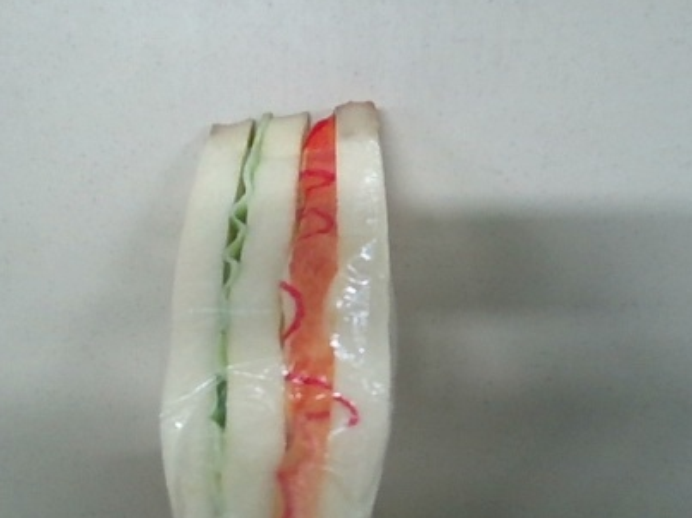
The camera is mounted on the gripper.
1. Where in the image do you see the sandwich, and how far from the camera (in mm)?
column 279, row 405, 124 millimetres
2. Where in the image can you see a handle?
I can't see the handle here.
